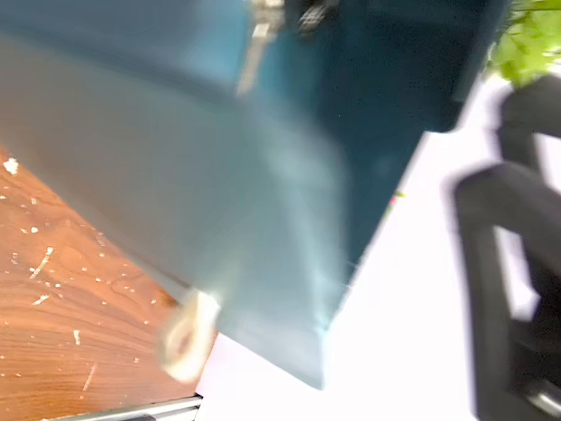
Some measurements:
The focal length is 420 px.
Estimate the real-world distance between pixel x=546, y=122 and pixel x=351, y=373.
around 63.9 cm
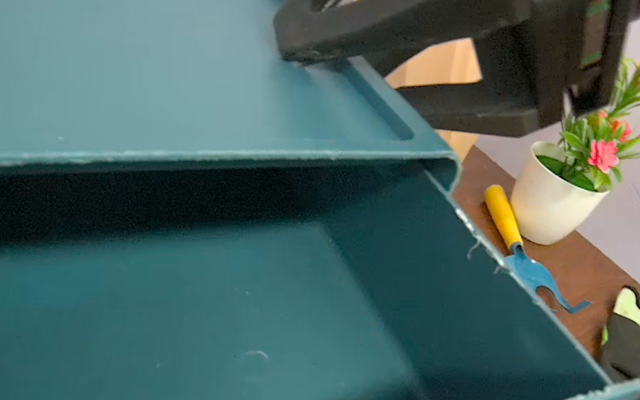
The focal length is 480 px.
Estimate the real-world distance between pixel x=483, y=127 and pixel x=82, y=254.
around 14.8 cm
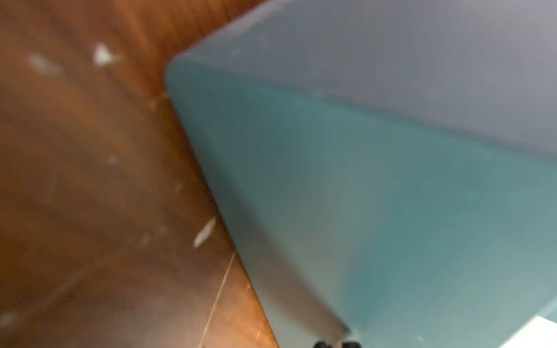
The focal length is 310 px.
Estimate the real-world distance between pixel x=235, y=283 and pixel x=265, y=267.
around 2.0 cm
